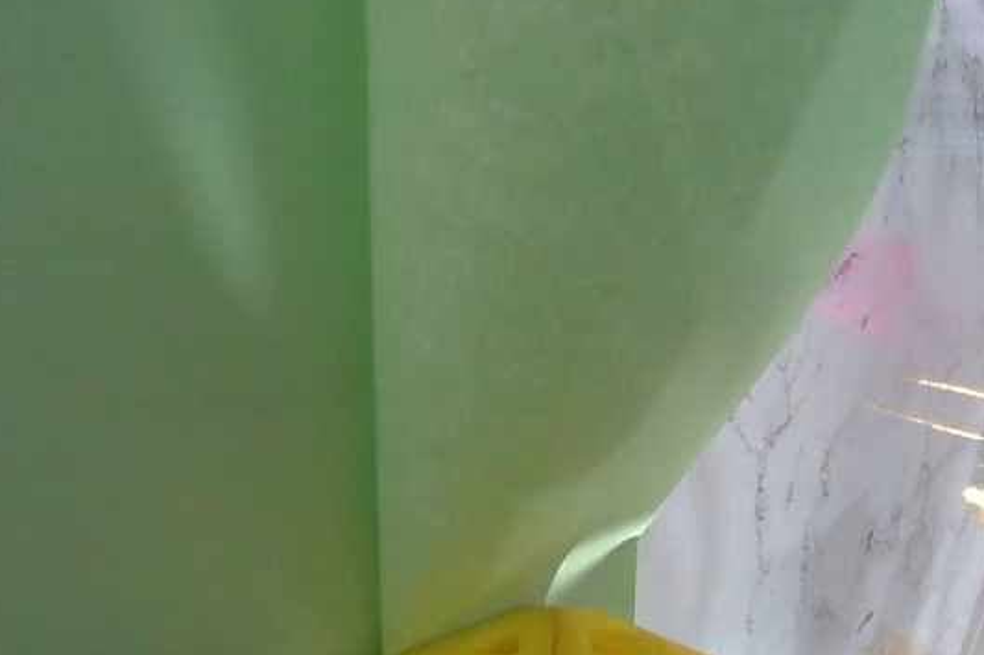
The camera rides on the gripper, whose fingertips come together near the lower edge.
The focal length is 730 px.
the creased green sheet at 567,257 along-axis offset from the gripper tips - 1.7 cm.
